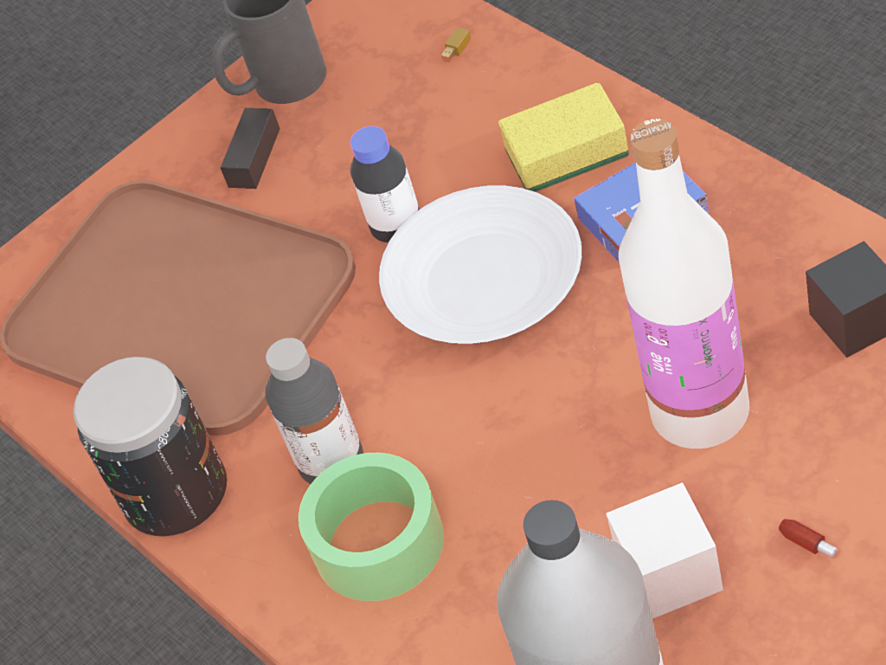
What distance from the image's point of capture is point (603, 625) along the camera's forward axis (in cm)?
113.3

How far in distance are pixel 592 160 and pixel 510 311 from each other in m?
0.17

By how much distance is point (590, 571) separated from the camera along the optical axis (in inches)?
44.20

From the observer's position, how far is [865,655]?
4.462 ft

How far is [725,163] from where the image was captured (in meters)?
1.67

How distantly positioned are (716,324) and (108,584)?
131.4 centimetres

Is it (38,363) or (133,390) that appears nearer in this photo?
(133,390)

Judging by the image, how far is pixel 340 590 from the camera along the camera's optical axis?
147.0 centimetres

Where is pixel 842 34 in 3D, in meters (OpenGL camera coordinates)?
(0.576, 0.430, -2.854)

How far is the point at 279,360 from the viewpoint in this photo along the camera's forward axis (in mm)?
1453

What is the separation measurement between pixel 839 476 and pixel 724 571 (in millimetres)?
115

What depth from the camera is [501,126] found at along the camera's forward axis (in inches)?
66.85

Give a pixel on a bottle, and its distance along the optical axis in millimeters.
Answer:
(309, 409), 1469 millimeters

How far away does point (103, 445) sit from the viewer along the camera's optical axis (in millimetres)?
1453

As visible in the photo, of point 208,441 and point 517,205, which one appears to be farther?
point 517,205

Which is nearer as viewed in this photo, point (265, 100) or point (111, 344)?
point (111, 344)

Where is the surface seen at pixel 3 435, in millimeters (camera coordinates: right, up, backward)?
(-599, -140, -2697)

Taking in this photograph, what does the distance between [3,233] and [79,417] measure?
1.54 metres
